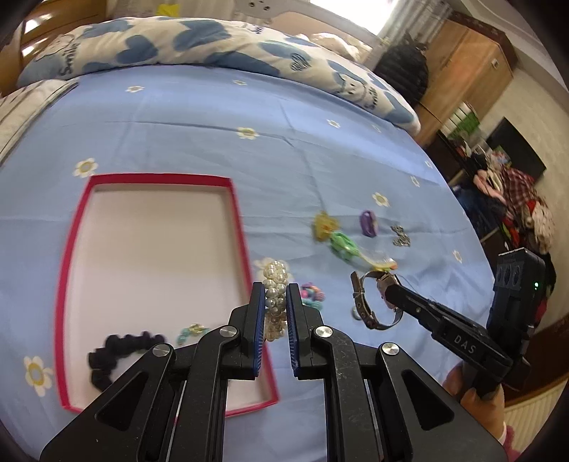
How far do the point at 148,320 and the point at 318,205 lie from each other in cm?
31.0

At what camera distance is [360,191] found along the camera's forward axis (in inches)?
17.82

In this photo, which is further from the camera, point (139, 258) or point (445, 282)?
point (445, 282)

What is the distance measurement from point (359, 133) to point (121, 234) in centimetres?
74.1

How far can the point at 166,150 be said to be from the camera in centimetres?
32.3

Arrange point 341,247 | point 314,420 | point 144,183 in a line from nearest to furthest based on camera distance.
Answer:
point 314,420
point 144,183
point 341,247

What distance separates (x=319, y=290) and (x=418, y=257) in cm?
28.5

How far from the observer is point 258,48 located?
1.899 ft

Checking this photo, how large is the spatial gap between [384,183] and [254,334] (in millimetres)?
570

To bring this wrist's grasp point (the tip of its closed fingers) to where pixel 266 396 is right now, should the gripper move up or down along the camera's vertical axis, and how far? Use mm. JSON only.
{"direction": "down", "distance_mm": 126}

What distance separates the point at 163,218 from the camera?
10.14 inches

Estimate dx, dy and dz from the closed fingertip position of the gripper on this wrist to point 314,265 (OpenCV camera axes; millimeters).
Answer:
(56, 9, 172)

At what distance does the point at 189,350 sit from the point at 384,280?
0.620ft

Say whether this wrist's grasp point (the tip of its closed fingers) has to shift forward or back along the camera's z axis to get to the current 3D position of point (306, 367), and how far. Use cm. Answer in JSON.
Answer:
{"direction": "back", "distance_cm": 6.8}

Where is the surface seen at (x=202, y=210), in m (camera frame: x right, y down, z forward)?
(-0.097, -0.031, 0.286)

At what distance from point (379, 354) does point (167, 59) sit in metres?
0.869

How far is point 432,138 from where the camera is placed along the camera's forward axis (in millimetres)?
1631

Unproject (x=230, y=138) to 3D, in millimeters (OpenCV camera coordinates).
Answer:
(-84, -185, 394)

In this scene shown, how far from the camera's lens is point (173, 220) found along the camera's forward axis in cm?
26.1

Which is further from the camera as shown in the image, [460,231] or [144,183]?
[460,231]

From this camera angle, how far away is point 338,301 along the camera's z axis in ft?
0.920

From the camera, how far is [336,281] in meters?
0.299

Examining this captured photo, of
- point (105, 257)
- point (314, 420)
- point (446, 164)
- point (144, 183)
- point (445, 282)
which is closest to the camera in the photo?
point (314, 420)

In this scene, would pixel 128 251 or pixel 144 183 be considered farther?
pixel 144 183

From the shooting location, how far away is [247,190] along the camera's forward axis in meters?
0.336

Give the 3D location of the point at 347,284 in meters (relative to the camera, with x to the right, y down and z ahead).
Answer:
(0.107, 0.073, 0.303)

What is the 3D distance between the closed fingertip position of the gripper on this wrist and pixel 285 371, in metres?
0.135
